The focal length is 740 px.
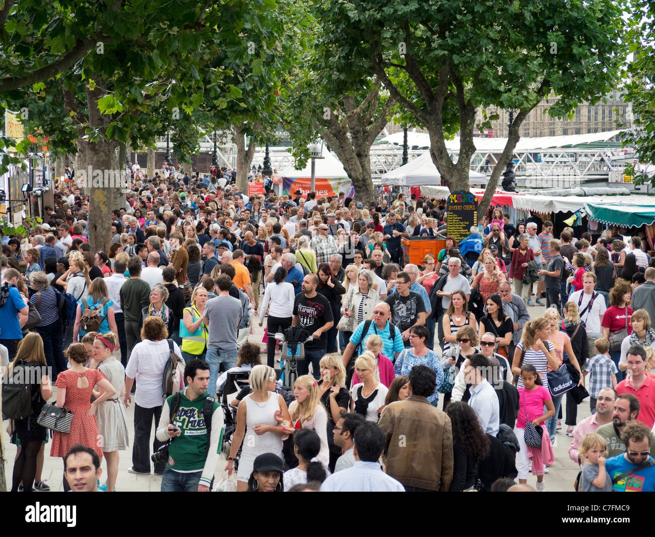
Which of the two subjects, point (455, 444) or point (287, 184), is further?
point (287, 184)

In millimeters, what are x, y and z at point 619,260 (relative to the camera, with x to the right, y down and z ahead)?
(5538, -158, 14023)

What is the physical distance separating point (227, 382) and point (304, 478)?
6.09ft

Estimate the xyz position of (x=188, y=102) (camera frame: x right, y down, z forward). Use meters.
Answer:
(-1.47, -1.75, 7.78)

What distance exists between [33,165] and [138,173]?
2725cm

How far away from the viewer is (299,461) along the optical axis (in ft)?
17.3

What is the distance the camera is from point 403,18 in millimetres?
17922

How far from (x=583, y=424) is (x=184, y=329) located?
15.6 ft

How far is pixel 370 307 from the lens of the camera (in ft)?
31.3

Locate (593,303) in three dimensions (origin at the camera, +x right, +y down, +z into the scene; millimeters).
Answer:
(3513, 456, 9773)

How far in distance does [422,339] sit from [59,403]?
11.0 feet

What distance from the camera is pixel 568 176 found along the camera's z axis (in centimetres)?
4034

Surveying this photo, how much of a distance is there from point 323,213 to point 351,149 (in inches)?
301

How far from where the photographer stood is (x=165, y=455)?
5613 millimetres

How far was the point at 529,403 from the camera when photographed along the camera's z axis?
22.4 feet

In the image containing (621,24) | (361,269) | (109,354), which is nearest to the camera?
(109,354)

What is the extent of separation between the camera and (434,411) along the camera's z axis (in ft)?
17.3

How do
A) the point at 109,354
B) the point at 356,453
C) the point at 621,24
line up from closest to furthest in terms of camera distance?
the point at 356,453 < the point at 109,354 < the point at 621,24

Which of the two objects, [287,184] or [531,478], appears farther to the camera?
[287,184]

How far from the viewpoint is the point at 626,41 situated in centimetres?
1856

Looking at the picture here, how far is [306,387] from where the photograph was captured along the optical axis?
5871 mm

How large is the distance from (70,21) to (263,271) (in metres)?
9.88

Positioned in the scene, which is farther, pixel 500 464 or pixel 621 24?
pixel 621 24
